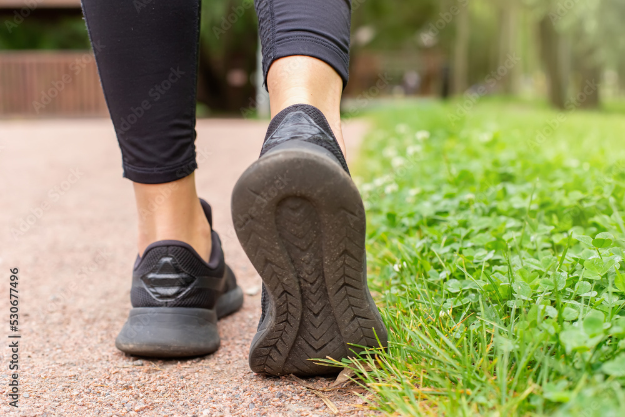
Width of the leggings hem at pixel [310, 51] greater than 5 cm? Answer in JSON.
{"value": true}
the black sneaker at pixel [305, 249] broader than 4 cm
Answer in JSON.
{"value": true}
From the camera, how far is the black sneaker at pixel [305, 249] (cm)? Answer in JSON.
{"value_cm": 62.6}
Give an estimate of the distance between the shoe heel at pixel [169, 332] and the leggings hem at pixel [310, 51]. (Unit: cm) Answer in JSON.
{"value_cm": 26.7}
